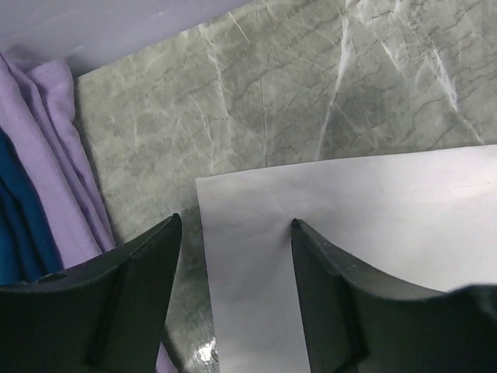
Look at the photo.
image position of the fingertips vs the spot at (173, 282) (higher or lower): Higher
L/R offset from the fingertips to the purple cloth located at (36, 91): Left: 9.5 centimetres
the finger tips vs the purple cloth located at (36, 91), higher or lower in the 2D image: Lower
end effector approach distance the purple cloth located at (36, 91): 4.4 centimetres
